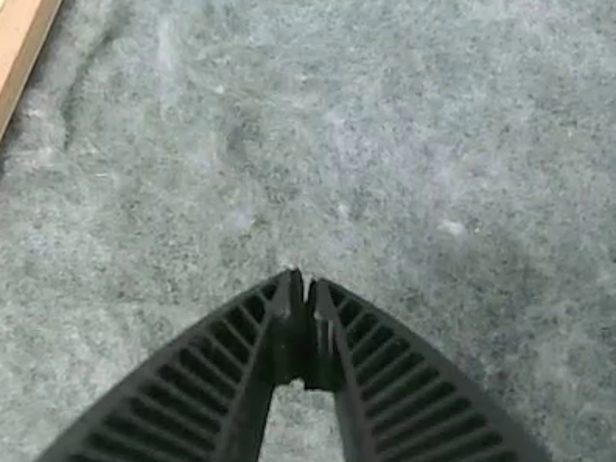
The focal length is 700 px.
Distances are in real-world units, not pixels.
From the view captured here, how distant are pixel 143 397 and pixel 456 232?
4.33 inches

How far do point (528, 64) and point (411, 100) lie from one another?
1.39 inches

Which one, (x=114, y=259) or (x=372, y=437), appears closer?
(x=372, y=437)

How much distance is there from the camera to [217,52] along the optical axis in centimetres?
19.5

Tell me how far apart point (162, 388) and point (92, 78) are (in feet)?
0.398

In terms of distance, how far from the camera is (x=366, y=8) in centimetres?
19.7

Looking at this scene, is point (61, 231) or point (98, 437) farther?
point (61, 231)

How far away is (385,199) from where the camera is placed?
18.7 centimetres

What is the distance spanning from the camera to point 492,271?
0.602ft

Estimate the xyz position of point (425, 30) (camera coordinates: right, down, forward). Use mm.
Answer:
(33, -57, 195)

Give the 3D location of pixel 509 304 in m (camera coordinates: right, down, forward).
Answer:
(0.053, 0.019, 0.181)

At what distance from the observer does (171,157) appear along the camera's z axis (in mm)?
190

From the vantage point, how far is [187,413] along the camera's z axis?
0.320 ft

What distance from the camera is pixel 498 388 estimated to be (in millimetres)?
178

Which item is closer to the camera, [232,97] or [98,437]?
[98,437]

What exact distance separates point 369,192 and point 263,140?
3.2 cm

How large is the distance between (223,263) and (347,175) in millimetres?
40

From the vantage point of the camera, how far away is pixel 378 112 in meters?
0.191

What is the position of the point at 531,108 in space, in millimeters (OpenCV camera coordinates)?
(62, -34, 191)

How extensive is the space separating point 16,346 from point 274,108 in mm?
89

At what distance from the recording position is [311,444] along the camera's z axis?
0.577ft
